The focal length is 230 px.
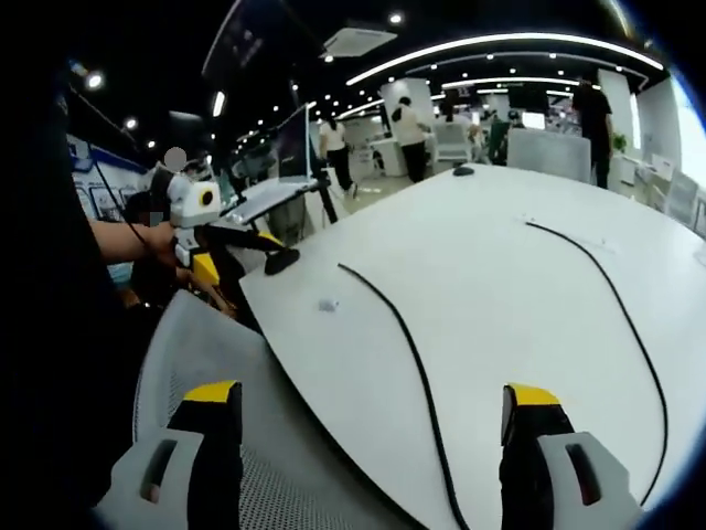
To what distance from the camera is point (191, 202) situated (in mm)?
250

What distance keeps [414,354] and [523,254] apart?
29.4 cm

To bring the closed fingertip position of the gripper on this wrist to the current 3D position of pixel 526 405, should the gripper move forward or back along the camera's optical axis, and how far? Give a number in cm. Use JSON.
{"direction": "back", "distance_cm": 5.9}

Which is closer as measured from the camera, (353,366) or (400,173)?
(353,366)

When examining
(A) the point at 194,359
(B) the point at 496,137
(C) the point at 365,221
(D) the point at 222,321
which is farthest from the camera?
(B) the point at 496,137

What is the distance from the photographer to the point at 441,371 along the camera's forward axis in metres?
0.242

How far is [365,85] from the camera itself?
15.370 ft

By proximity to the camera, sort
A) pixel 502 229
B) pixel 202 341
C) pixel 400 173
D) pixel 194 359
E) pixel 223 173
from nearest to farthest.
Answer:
pixel 194 359, pixel 202 341, pixel 502 229, pixel 223 173, pixel 400 173

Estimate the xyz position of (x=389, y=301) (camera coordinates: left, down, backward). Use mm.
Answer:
(-42, 43, -363)

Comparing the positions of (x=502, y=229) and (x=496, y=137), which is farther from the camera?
(x=496, y=137)

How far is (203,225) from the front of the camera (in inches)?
11.21

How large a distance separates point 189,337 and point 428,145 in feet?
13.152

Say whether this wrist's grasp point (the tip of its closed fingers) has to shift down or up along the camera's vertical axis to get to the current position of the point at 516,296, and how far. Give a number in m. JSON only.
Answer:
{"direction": "up", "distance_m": 0.029}

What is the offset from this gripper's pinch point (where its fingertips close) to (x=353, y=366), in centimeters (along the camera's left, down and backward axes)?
(1.6, 5.4, -15.5)

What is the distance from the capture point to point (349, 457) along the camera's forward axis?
18.8 centimetres

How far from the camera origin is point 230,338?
298mm

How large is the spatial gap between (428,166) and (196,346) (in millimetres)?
3971

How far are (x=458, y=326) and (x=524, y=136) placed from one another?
115.6 centimetres

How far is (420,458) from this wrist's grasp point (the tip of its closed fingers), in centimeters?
12.9

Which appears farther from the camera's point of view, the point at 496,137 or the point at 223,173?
the point at 496,137

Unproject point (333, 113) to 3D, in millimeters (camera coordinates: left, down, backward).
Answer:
(788, -4306, -5123)

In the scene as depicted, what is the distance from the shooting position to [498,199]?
60.1cm

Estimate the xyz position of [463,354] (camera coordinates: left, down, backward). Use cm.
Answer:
(-12.1, 9.6, -25.0)

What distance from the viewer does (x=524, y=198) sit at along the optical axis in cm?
57.3

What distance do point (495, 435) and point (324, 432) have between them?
0.185m

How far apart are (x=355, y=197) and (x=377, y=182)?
0.786 m

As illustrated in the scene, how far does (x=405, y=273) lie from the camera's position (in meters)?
0.416
